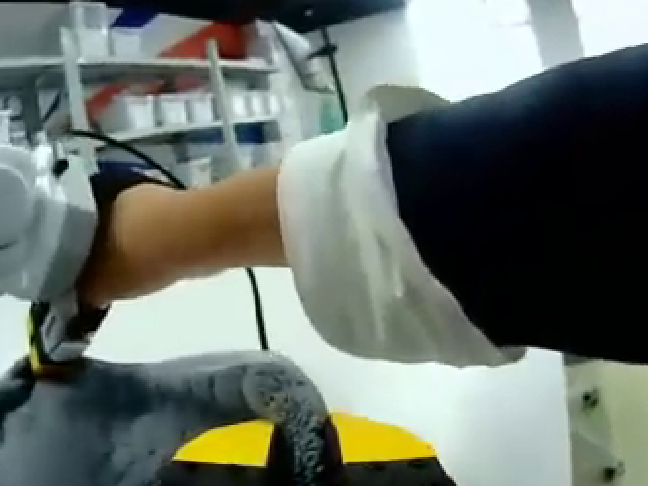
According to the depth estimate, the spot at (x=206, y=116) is 11 ft from the camera.
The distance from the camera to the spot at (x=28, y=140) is 8 ft.
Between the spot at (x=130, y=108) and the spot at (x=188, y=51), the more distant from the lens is the spot at (x=188, y=51).
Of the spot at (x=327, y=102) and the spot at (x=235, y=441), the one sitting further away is the spot at (x=327, y=102).
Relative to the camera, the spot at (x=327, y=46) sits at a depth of 6 ft.
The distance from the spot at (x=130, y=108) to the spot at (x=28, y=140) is 3 ft.
